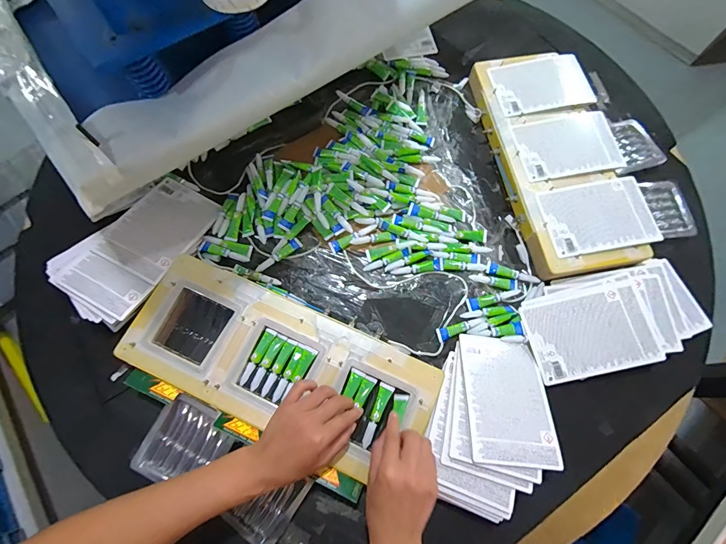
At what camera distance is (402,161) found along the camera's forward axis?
609 mm

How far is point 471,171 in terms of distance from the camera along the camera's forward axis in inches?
24.63

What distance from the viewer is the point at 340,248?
56.6 cm

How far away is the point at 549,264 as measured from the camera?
53.2cm

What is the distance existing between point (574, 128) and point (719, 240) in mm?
1679

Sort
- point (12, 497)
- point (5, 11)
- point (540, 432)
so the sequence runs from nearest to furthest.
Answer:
point (540, 432) → point (5, 11) → point (12, 497)

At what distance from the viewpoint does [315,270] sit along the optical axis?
0.562 m

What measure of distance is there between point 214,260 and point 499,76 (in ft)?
1.961

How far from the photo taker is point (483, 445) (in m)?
0.430

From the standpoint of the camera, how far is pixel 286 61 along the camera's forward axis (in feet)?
1.551

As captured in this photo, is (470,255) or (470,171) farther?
(470,171)

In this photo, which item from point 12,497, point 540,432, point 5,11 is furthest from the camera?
point 12,497

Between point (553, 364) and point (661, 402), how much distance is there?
0.543ft

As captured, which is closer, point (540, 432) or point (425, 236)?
point (540, 432)

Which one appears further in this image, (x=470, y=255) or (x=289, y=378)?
(x=470, y=255)

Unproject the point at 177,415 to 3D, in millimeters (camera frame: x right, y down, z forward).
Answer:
(-247, 191, 466)

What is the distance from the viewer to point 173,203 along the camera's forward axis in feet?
1.881

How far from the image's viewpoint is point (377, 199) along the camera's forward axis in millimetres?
572

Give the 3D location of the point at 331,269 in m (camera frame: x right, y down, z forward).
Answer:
(-0.051, -0.004, 0.564)

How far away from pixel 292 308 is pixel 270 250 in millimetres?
120

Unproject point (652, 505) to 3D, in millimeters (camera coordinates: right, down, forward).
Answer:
(792, 638, 958)

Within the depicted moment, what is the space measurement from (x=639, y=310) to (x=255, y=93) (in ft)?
2.051

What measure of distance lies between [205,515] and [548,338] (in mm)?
484
